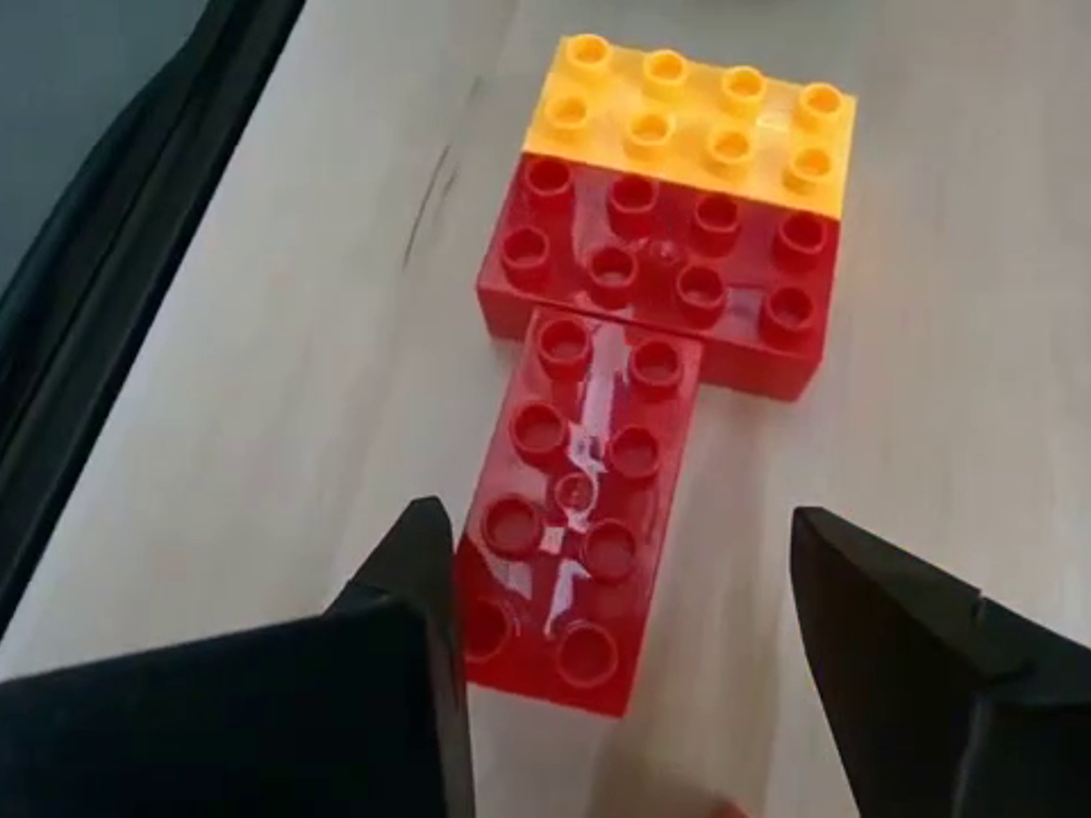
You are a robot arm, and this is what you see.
Which would survive longer if the image were gradually cropped from the left: the red two-by-four studded block located at 560,548 or the yellow block located at 737,132?
the yellow block
If my eyes are on the red two-by-four studded block located at 560,548 and I'm where the camera is, should I glance right or left to spot the yellow block located at 737,132?
right
